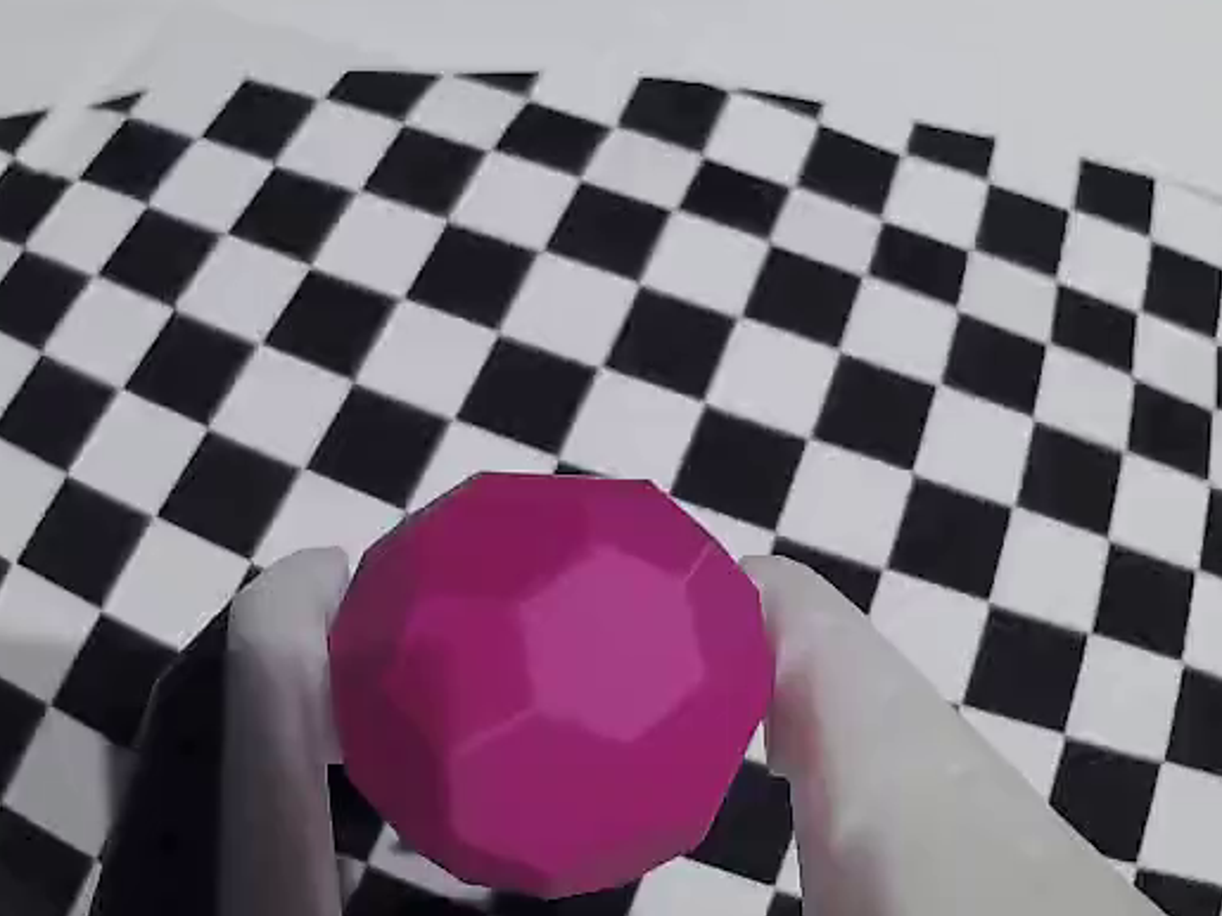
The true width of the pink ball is 0.035 metres.
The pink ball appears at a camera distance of 0.092 metres.
